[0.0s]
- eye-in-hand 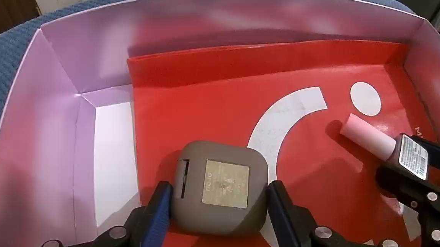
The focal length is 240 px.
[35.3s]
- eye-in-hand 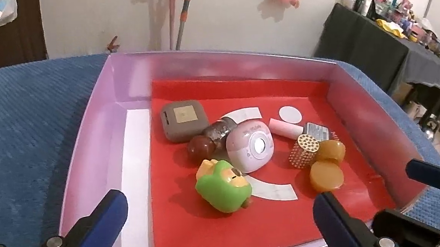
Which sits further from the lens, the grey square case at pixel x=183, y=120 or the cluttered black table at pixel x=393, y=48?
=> The cluttered black table.
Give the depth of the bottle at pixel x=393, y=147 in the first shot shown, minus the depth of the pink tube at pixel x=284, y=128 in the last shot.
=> -13.6 cm.
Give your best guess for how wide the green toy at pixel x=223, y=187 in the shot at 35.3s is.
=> 4.7 cm.
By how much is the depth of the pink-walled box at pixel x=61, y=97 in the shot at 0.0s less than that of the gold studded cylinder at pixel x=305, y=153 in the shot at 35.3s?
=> 10.1 cm.
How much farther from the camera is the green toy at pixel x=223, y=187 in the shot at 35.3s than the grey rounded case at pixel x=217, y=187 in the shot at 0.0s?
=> 6.5 cm.
